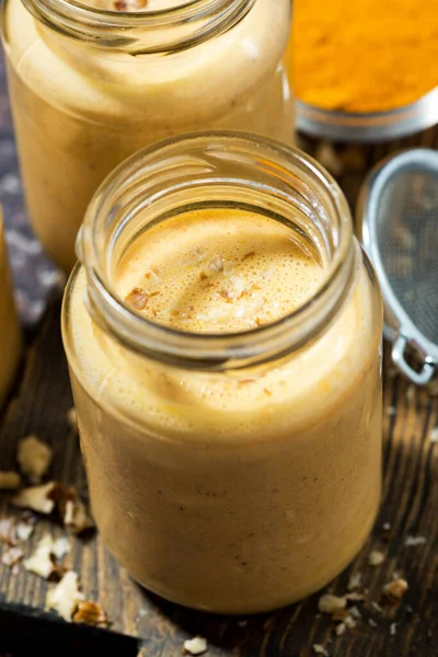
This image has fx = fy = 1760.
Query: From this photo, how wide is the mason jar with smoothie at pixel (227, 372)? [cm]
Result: 7.7 centimeters
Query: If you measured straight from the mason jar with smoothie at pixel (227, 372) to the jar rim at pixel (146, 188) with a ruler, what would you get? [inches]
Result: 2.5 inches
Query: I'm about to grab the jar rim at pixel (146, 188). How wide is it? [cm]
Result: 6.5 centimeters
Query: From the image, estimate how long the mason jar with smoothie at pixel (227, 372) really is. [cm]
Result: 12.1 centimeters
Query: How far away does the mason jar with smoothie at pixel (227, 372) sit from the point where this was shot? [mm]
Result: 413 millimeters
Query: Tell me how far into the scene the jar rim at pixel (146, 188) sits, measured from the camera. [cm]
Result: 45.0 centimeters
